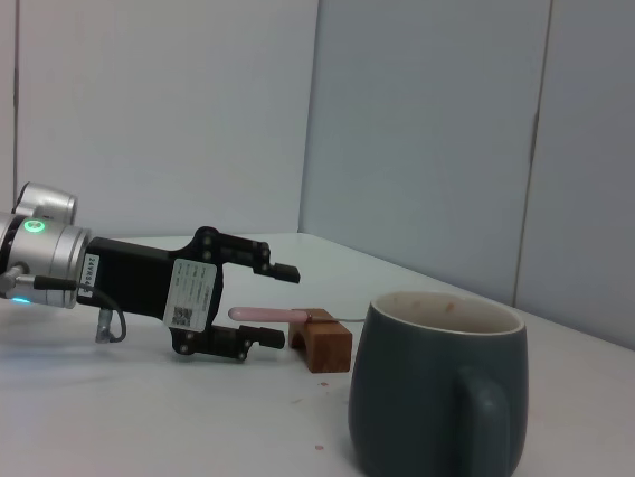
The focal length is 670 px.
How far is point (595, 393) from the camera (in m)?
0.495
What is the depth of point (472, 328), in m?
0.368
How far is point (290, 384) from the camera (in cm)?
46.1
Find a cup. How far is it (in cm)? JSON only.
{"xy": [439, 393], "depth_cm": 31.2}
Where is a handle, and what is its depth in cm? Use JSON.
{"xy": [486, 420], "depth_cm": 28.6}
